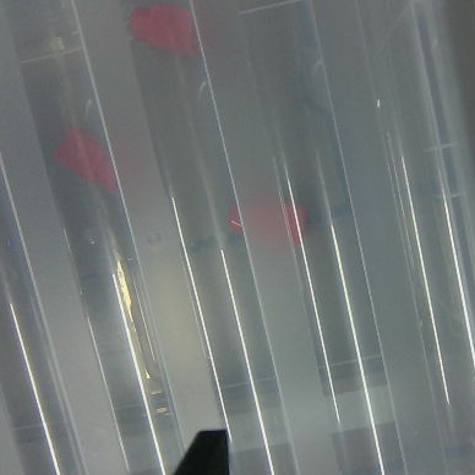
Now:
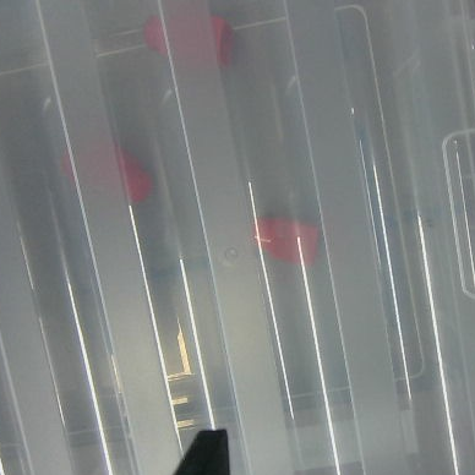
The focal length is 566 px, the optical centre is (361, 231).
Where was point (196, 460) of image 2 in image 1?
on the gripper
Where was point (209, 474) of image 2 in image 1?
on the gripper
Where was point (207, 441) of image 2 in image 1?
on the gripper
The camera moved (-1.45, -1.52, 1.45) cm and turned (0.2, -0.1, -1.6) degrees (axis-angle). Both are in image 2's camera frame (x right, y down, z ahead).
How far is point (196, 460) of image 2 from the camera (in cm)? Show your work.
In image 1: it moves with the camera, so can't triangulate
Depth ≈ 12.7 cm
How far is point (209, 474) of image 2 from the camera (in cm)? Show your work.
In image 1: it moves with the camera, so can't triangulate
Depth ≈ 12.8 cm
